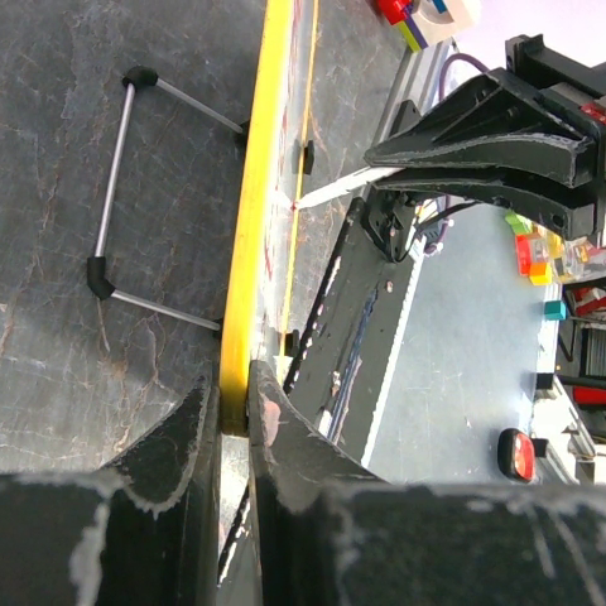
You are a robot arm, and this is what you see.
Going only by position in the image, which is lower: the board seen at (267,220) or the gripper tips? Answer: The gripper tips.
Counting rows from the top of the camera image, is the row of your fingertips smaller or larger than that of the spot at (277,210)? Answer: Larger.
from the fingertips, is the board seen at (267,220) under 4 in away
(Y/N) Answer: Y.
